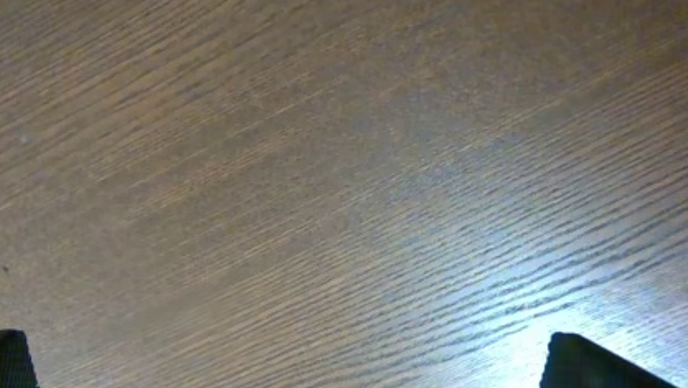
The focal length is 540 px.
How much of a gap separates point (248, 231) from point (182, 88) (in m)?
0.072

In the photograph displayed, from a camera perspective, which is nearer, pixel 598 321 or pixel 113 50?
pixel 113 50

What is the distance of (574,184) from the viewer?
10.04 inches

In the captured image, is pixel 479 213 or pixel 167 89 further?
pixel 479 213

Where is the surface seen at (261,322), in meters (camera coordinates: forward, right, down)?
(0.259, -0.040, 0.062)

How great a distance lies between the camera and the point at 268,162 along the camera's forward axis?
0.239 metres

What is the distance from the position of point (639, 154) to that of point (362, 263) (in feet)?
0.437

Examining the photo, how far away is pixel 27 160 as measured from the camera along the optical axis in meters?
0.228

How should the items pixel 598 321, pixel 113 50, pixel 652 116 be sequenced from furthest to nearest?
pixel 598 321 → pixel 652 116 → pixel 113 50

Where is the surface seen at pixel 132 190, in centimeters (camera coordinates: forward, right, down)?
(23.7, -9.7, -0.1)

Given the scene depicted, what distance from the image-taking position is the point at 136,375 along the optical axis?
0.259 meters

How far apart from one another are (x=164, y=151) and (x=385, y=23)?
11.2cm

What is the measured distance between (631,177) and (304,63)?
15.6cm

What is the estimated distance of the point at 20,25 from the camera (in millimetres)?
213

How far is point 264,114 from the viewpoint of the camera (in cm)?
23.4

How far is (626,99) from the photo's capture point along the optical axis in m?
0.247

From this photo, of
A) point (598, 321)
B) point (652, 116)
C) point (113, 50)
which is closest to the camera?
point (113, 50)

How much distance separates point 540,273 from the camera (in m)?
0.264

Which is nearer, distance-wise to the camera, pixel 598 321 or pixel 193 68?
pixel 193 68

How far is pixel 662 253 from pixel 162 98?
24.0 centimetres

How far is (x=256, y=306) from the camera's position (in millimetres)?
256

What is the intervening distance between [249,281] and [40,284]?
101mm

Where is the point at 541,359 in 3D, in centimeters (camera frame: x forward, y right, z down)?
(27.5, 9.4, 7.9)
